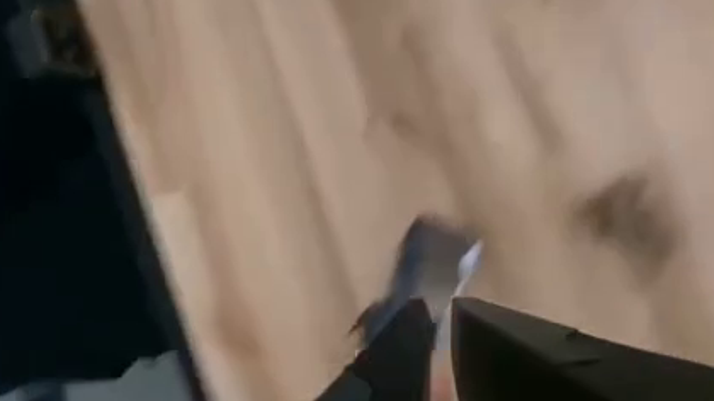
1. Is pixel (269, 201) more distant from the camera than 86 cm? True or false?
False.
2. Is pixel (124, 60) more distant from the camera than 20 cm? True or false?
True.
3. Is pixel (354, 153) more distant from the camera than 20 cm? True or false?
True.
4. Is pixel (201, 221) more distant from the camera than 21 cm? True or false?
True.
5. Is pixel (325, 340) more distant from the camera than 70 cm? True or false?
False.
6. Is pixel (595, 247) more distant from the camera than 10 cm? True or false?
True.
